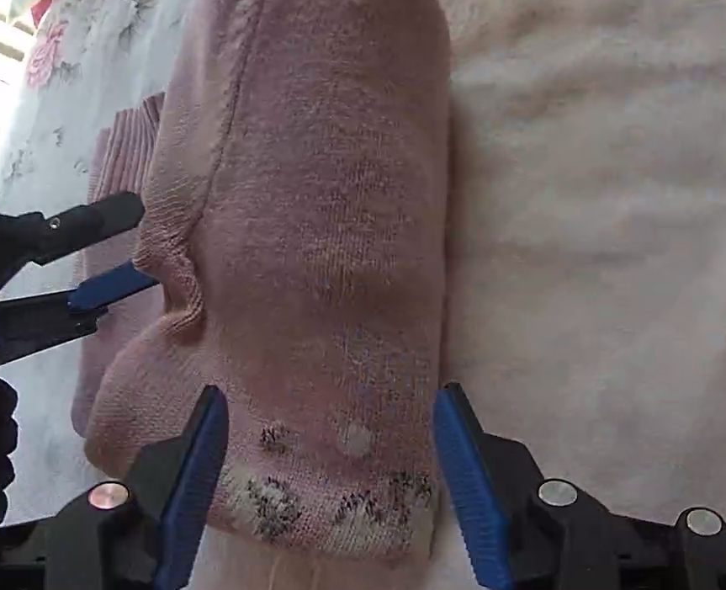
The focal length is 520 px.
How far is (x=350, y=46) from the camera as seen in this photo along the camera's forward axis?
18.2cm

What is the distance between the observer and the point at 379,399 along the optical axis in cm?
18.6

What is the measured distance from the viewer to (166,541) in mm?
71

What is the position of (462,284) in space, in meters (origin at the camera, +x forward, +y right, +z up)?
(0.213, 0.041, 0.004)

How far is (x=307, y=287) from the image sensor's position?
7.18 inches

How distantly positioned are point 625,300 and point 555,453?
0.202 feet

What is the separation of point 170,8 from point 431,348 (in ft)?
1.32

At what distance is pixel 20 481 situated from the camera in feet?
1.23

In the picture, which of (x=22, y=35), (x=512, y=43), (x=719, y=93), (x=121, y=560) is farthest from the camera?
(x=22, y=35)

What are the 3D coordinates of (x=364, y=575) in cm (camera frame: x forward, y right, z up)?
(20.7, 0.2, -12.5)

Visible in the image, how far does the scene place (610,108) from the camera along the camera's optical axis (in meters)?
0.19

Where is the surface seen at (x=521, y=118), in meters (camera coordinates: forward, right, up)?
(0.211, 0.071, 0.077)

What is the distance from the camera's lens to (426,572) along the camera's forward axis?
0.19 meters

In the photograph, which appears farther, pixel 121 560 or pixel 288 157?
pixel 288 157

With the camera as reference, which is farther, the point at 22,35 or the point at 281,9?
the point at 22,35

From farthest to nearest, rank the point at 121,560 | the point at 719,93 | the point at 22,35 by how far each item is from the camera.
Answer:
the point at 22,35, the point at 719,93, the point at 121,560

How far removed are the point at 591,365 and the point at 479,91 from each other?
5.21 inches

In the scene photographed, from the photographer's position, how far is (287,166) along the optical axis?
0.607 feet

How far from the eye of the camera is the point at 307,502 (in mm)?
179

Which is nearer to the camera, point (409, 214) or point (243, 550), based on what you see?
point (409, 214)

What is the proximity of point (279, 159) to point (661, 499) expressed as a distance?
0.19 metres

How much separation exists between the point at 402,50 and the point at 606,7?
98 mm

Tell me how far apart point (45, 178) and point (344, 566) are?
454 mm
